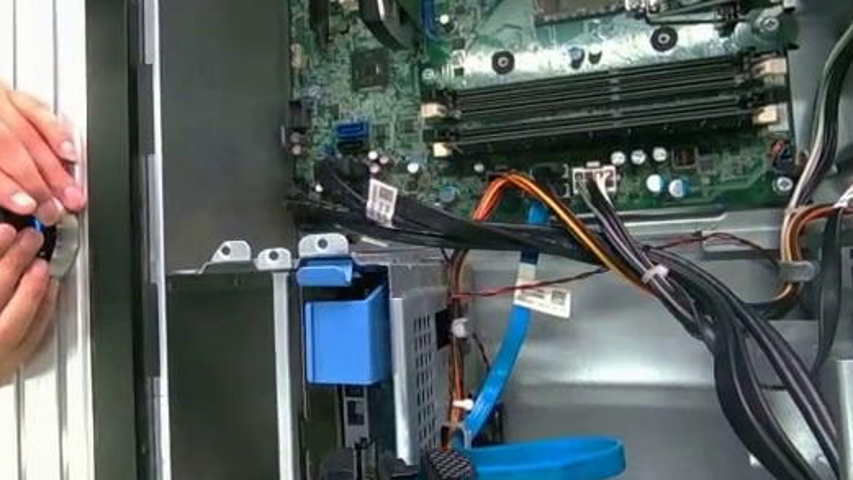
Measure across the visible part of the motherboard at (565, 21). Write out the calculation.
Real size ≈ 24.9 cm
Endpoints: (292, 21), (789, 21)
Apparent size = 789 − 292 = 497 px
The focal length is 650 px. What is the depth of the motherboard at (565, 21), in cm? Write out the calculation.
Distance from the camera = focal length × real size / apparent size = 650 × 24.9 / 497 = 32.6 cm
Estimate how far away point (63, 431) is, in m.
0.451
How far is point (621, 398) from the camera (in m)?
0.322
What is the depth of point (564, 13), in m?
0.321
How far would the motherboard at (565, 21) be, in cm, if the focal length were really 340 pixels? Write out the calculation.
Distance from the camera = focal length × real size / apparent size = 340 × 24.9 / 497 = 17.0 cm
